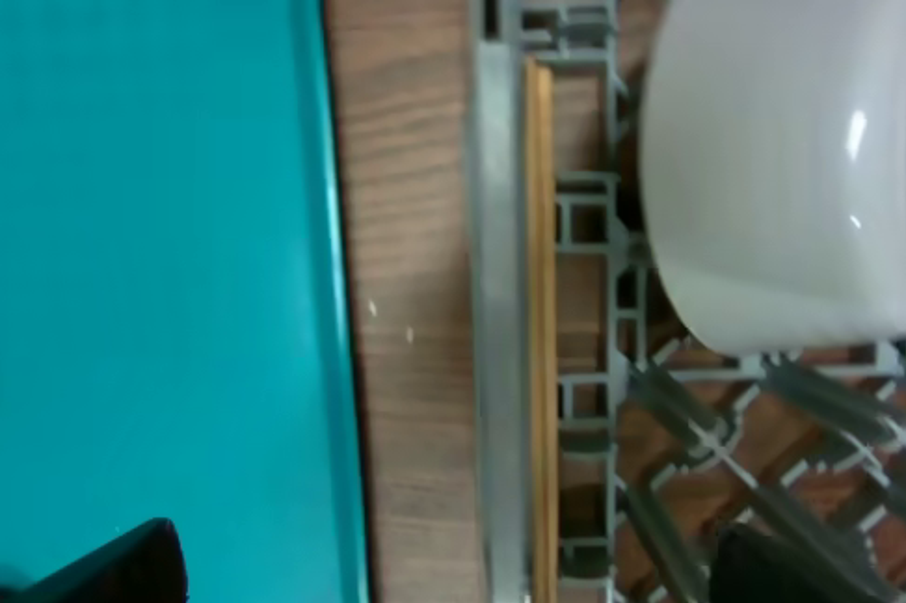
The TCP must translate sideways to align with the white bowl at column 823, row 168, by 7.7 cm to the right.
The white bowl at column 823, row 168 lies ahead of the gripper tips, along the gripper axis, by 5.4 cm.
